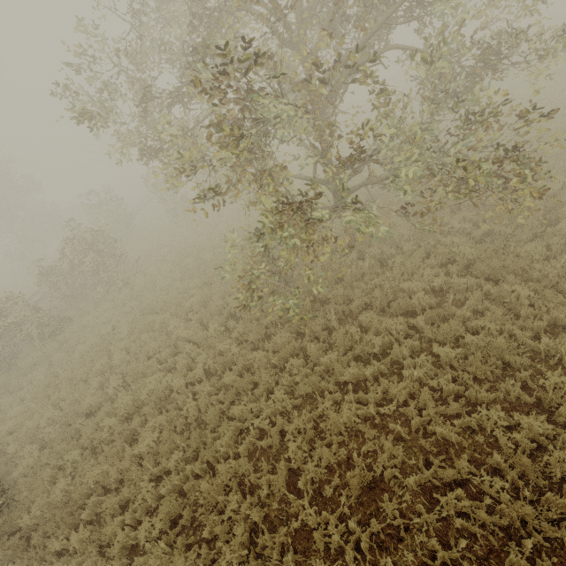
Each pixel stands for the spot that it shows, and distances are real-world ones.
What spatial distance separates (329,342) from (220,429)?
3636 mm

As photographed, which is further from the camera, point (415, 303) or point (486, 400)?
point (415, 303)

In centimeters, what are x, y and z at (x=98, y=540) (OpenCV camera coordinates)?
(-391, 547, 600)

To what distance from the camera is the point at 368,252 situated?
1031cm

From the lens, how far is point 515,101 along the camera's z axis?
15.9 metres

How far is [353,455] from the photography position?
552 cm

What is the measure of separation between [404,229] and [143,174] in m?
17.0

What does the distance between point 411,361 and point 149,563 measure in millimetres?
6541

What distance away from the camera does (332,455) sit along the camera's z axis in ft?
18.9

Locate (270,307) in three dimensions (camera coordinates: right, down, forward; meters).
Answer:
(-0.29, 0.56, 6.47)

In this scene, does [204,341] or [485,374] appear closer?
[485,374]

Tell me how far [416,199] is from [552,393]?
8.37 metres

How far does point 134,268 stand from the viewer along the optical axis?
1719 cm

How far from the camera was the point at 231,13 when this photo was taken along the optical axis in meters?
7.59

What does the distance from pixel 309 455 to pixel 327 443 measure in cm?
47

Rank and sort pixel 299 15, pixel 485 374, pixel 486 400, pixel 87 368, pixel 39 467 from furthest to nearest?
1. pixel 87 368
2. pixel 39 467
3. pixel 299 15
4. pixel 485 374
5. pixel 486 400

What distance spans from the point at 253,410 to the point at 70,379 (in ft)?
27.7

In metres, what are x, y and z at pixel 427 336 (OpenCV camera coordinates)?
(3.64, 1.35, 7.13)

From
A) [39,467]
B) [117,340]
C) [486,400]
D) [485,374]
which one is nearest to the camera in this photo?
[486,400]

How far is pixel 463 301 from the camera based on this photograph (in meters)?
7.68

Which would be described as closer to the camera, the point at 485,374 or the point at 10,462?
the point at 485,374

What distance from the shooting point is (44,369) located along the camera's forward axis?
1230cm
